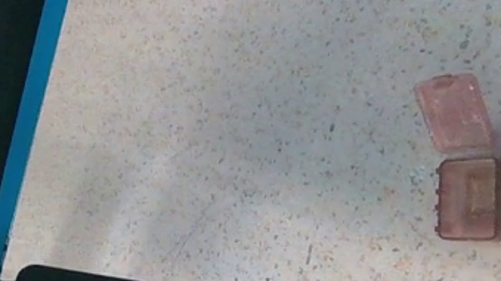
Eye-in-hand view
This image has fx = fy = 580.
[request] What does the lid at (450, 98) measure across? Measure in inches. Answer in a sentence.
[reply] Side to side, the width of the lid at (450, 98) is about 1 inch.
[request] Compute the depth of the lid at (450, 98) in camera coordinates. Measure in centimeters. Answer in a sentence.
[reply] From the lens, the lid at (450, 98) is about 26 centimeters away.
